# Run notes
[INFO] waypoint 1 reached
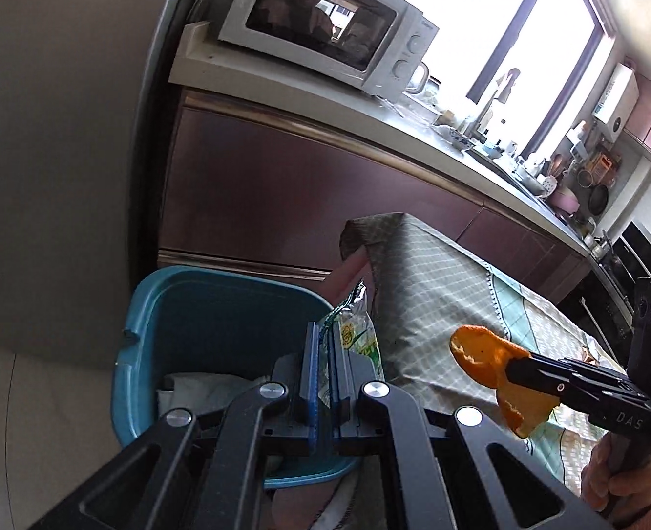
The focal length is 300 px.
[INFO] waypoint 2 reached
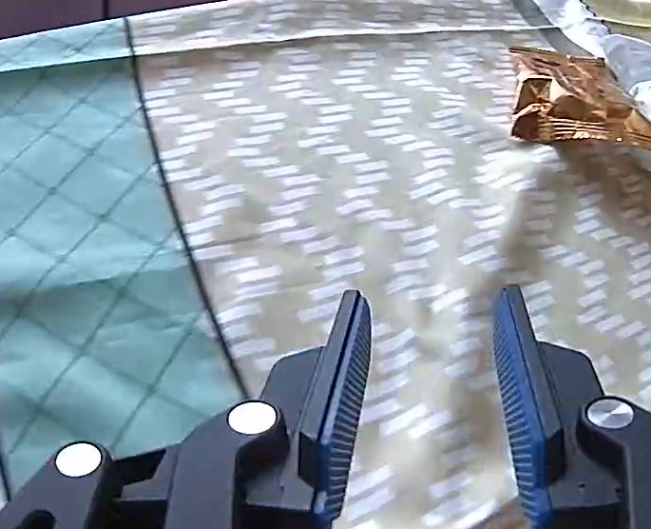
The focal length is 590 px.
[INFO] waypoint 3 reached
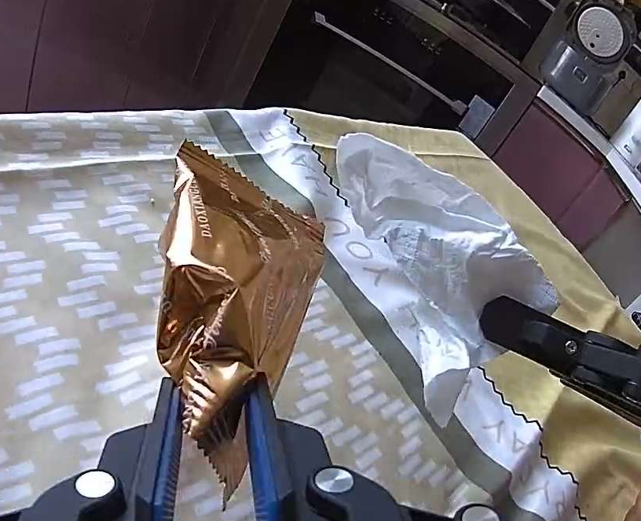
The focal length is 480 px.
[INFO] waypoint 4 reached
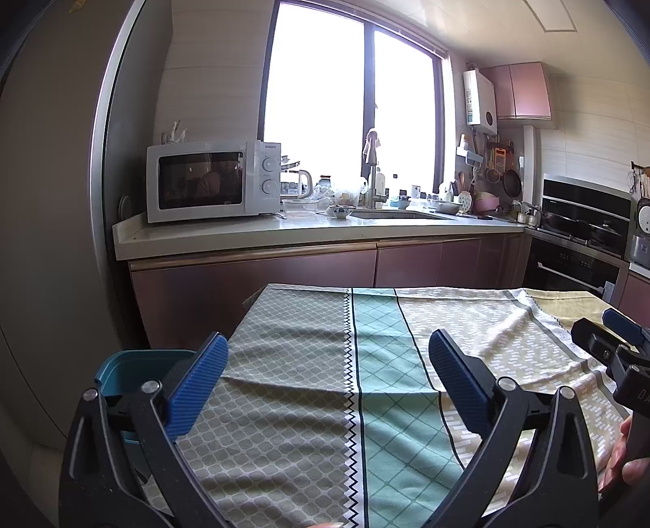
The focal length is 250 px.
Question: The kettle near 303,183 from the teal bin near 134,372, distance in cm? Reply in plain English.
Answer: I get 100.5 centimeters.

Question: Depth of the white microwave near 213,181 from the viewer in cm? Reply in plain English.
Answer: It's about 68.5 centimeters away.

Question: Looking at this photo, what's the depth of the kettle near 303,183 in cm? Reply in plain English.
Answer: Estimated at 111.1 centimeters.

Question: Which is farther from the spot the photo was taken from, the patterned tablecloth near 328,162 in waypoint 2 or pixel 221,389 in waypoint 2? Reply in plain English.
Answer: The patterned tablecloth near 328,162 in waypoint 2 is further.

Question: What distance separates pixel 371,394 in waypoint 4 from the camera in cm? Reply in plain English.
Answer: Approximately 22.5 centimeters.

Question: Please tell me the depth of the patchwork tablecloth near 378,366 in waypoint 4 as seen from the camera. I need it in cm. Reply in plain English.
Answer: It's roughly 27.7 centimeters from the lens.

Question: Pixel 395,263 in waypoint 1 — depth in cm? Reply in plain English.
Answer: Looks like 35.1 centimeters.

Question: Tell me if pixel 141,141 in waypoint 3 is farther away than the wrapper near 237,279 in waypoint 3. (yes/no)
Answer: Yes

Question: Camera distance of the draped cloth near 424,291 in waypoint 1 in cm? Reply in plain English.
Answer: Close to 30.6 centimeters.

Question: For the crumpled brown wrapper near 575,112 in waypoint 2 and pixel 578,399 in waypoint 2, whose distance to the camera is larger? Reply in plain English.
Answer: The crumpled brown wrapper near 575,112 in waypoint 2 is farther.

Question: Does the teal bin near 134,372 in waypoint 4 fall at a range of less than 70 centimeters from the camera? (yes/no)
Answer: Yes

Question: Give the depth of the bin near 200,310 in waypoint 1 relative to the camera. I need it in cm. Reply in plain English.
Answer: I'd estimate 27.3 centimeters.

